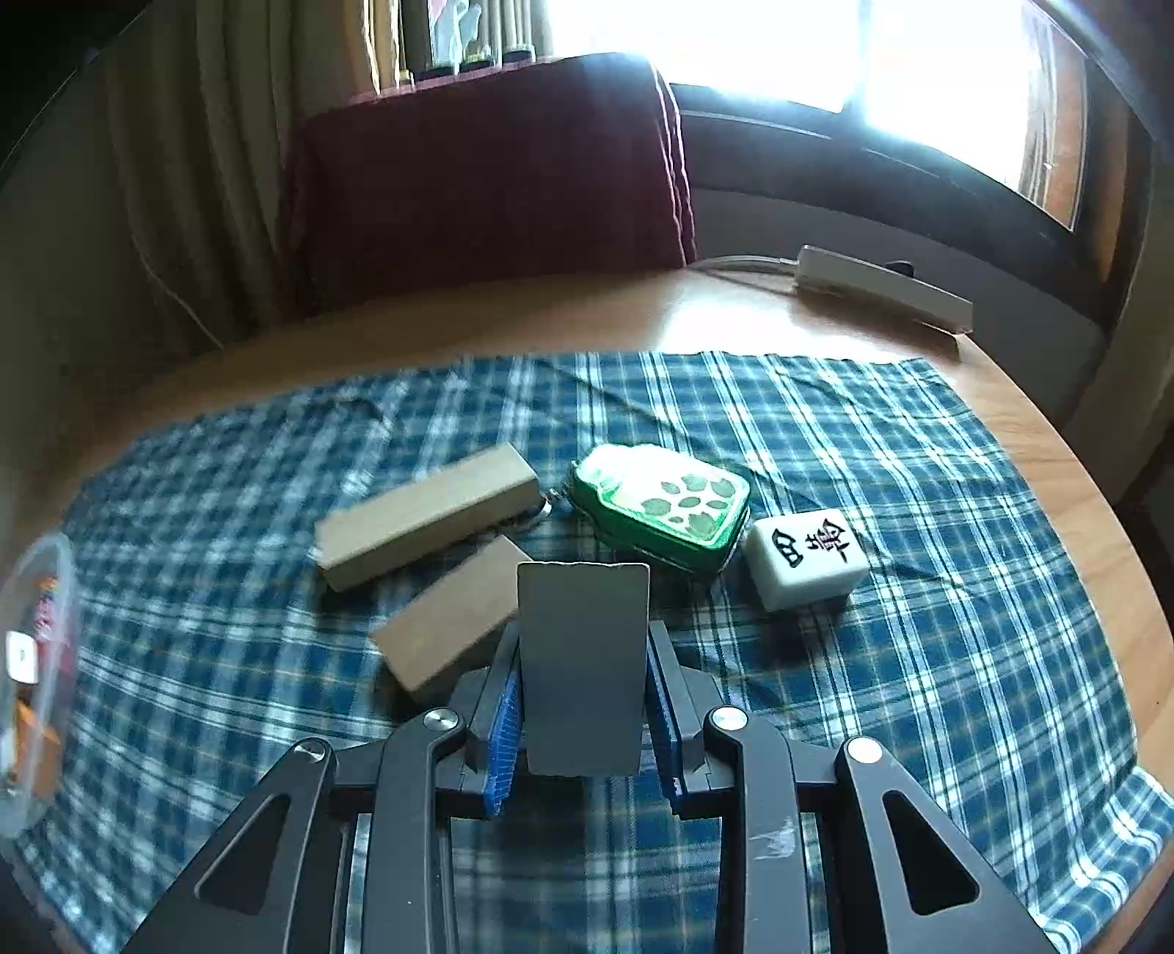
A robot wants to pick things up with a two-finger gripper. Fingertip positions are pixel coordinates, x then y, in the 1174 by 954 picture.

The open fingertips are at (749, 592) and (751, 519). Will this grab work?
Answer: No

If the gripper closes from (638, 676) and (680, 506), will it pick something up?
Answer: No

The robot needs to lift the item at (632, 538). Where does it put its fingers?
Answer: [[688, 636], [757, 478]]

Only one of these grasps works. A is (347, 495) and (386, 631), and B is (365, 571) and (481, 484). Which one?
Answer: A

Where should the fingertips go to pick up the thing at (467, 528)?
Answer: [[415, 477], [437, 586]]

